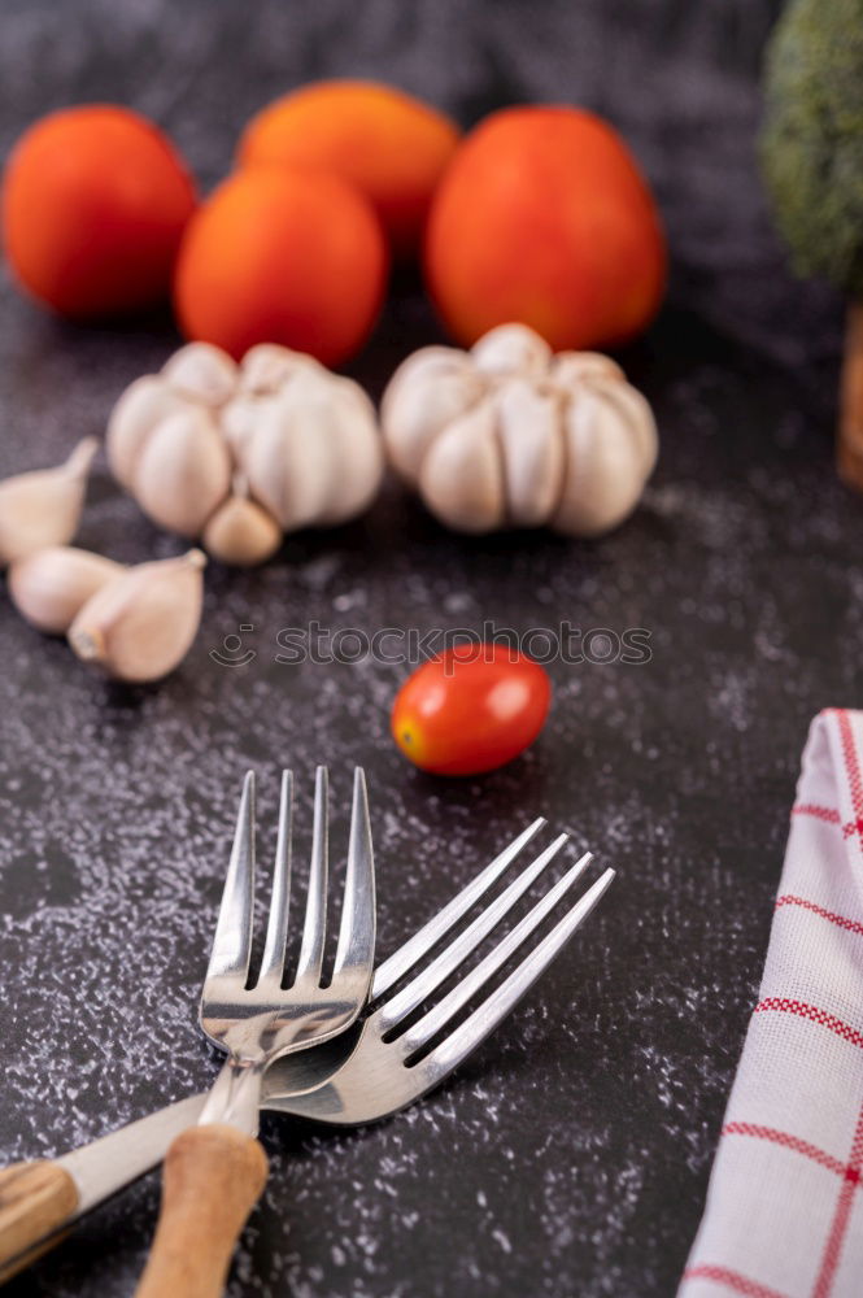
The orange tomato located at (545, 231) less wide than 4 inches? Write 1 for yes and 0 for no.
1
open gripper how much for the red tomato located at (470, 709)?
0.9 inches
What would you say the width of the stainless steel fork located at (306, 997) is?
1.0 inches
